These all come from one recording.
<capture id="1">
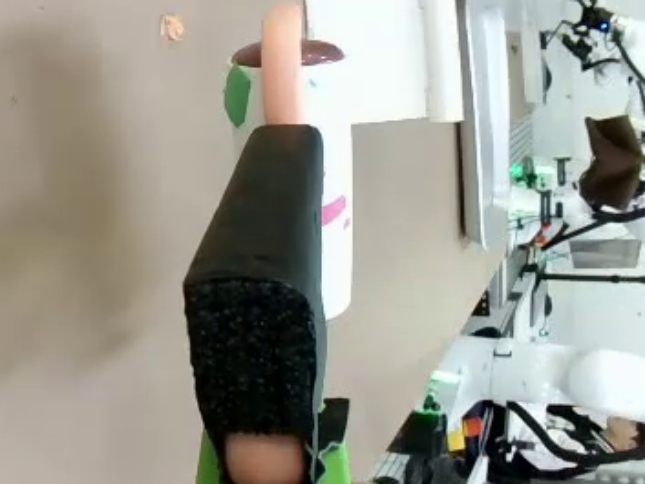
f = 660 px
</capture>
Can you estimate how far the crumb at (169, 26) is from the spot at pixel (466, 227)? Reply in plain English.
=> Best guess: 25.3 inches.
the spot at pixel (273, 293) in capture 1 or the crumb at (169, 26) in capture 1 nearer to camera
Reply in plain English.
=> Pretty sure it's the spot at pixel (273, 293) in capture 1.
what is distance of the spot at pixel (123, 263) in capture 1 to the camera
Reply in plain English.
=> Its depth is about 11.2 inches.
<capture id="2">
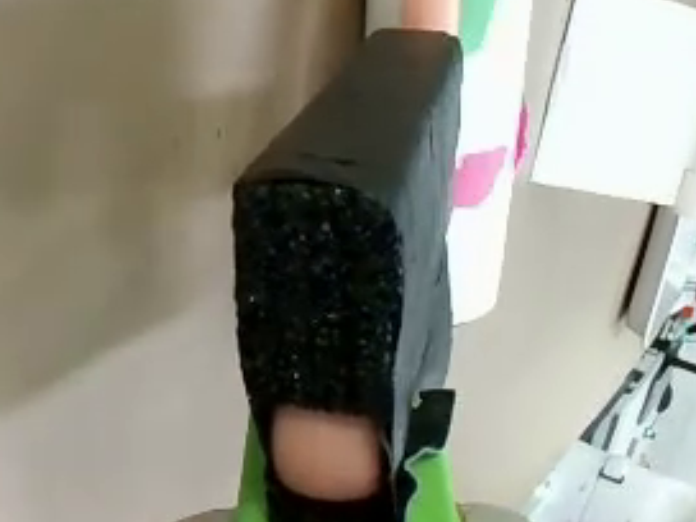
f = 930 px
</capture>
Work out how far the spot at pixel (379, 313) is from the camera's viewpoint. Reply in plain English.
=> About 3.9 inches from the camera.
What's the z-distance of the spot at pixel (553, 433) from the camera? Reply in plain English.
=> Approximately 30.7 inches.
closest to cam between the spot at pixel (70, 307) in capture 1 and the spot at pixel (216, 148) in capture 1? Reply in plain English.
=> The nearer one is the spot at pixel (70, 307) in capture 1.
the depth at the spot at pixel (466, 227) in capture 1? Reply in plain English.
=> I'd say 34.7 inches.
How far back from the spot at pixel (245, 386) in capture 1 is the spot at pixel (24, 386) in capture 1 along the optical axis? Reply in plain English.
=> 5.2 inches, approximately.
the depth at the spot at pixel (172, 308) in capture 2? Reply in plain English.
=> 8.9 inches.
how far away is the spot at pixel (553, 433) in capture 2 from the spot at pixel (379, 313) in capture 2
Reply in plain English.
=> Best guess: 28.2 inches.
